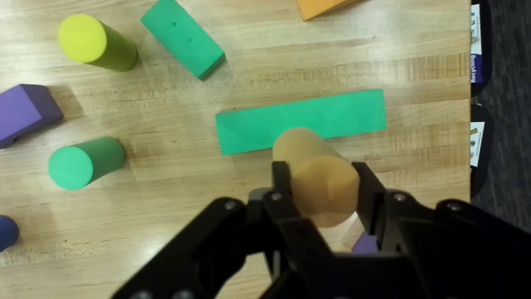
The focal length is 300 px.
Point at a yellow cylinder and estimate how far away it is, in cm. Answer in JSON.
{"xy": [94, 45], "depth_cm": 24.8}
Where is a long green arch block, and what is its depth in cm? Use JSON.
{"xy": [345, 114], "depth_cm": 27.0}
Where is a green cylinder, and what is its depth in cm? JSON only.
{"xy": [84, 161], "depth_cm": 26.2}
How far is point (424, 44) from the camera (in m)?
0.34
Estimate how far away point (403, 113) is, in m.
0.35
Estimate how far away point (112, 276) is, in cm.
35.5
